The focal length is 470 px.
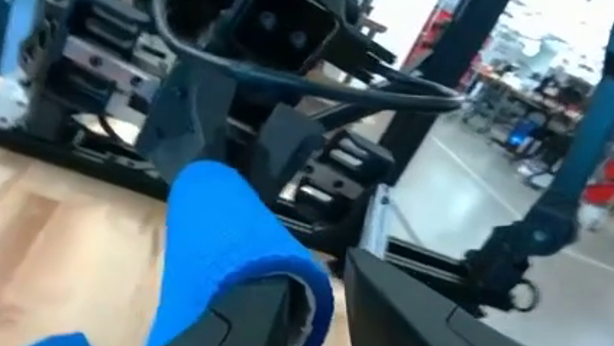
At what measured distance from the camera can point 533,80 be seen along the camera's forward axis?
5.314 metres

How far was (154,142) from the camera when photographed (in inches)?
8.80

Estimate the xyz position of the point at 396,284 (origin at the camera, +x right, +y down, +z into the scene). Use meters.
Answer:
(0.016, 0.020, 0.084)

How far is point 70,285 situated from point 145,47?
22.4 cm

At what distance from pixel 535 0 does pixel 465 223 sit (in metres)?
2.750

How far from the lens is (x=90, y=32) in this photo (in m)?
0.420

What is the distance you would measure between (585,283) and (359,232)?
12.731 feet

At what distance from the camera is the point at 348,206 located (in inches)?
22.59

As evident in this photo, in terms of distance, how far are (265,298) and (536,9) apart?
5.780 m

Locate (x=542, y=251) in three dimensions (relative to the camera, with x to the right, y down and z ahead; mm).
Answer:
(306, 103, 635)

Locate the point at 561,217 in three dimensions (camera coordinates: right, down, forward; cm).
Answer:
(32.0, 5.7, 61.7)

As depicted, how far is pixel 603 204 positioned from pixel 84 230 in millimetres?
5656

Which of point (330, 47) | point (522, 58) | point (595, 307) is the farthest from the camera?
point (522, 58)

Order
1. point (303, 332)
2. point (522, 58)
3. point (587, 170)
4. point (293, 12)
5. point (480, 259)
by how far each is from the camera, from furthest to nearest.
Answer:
point (522, 58) → point (480, 259) → point (587, 170) → point (293, 12) → point (303, 332)

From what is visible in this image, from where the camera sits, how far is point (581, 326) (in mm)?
2978

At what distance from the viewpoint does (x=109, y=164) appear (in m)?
0.498

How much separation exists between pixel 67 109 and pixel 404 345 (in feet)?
1.587

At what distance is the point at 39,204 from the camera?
41.4 cm

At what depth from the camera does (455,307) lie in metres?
0.074

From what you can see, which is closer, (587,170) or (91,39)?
(91,39)

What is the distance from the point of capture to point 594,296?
3.572m

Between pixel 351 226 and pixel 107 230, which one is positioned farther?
pixel 351 226

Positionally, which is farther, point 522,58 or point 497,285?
point 522,58
